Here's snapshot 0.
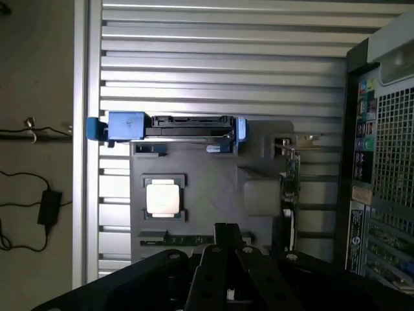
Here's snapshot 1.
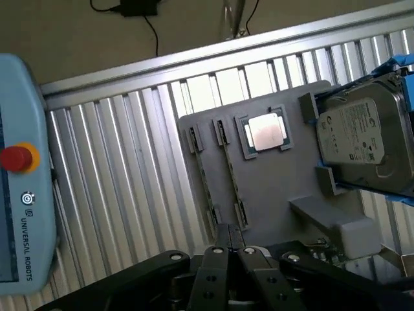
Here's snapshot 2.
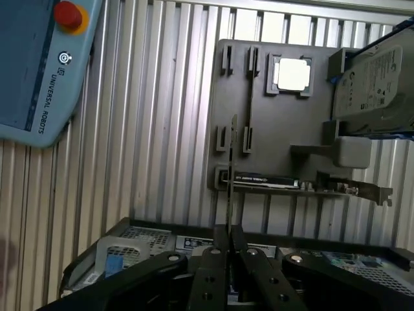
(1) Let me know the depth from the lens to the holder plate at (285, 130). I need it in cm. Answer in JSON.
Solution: {"estimate_cm": 36.5}
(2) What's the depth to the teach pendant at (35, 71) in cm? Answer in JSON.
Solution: {"estimate_cm": 33.0}
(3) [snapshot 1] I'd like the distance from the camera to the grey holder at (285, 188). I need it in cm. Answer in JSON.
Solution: {"estimate_cm": 33.6}
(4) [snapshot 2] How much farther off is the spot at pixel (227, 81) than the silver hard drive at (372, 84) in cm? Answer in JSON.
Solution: {"estimate_cm": 8.3}
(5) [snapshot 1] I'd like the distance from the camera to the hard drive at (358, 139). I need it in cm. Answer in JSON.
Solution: {"estimate_cm": 24.6}
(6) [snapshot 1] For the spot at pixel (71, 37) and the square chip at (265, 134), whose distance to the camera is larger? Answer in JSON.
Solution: {"estimate": "spot at pixel (71, 37)"}
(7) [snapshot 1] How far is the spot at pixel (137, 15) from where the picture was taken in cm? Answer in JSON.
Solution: {"estimate_cm": 117.6}
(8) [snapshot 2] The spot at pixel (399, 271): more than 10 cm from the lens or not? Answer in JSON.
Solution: {"estimate": true}
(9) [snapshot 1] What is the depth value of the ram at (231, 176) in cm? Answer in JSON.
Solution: {"estimate_cm": 33.6}
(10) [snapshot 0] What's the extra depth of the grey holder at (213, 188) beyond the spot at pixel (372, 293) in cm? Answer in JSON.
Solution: {"estimate_cm": 25.8}
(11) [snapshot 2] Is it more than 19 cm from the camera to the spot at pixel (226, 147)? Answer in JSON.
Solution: {"estimate": true}
